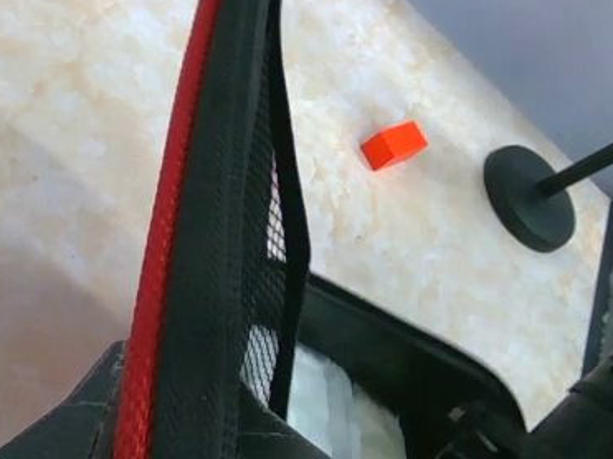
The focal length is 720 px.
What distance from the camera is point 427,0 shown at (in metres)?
0.80

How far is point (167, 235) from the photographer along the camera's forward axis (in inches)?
4.05

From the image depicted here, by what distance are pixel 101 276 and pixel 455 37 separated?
20.69 inches

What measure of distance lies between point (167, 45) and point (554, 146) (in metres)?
0.47

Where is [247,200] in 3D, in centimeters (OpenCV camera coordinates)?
(-1.0, -0.5, 11.4)

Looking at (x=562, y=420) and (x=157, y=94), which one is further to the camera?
(x=157, y=94)

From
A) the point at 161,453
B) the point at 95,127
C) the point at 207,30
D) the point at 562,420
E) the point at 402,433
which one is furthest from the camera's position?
the point at 402,433

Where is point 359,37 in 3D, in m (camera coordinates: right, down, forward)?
(0.044, -0.178, 0.697)

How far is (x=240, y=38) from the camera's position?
121 mm

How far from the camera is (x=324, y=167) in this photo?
586mm

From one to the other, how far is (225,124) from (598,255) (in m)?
0.74

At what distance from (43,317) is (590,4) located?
2.118ft

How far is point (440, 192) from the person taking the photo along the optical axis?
0.67m

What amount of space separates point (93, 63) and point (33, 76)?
0.162 ft

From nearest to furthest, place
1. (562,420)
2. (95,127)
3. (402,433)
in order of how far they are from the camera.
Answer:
(562,420), (95,127), (402,433)

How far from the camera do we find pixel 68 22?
19.17 inches

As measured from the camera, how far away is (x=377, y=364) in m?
0.49

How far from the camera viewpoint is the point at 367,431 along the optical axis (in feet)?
1.60

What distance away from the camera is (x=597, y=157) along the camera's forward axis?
2.288ft

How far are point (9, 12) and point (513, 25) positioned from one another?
21.80 inches

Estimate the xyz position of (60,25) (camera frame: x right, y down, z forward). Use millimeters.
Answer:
(-171, -142, 481)

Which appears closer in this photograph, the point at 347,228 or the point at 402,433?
the point at 402,433

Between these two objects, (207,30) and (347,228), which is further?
(347,228)
